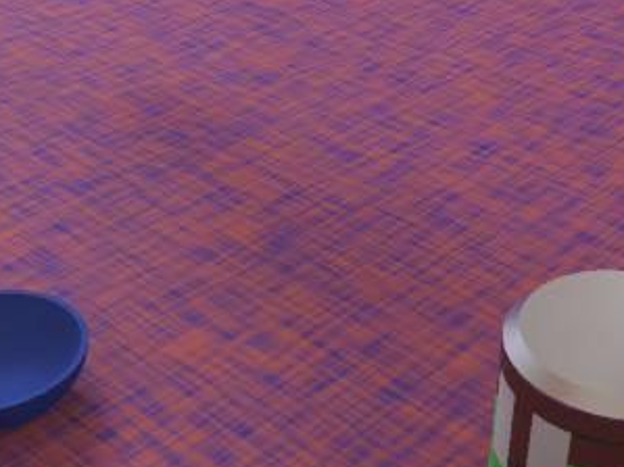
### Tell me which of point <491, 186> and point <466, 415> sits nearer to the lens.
Point <466, 415>

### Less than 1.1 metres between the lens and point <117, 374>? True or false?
True

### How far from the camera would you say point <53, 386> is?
Approx. 0.442 metres

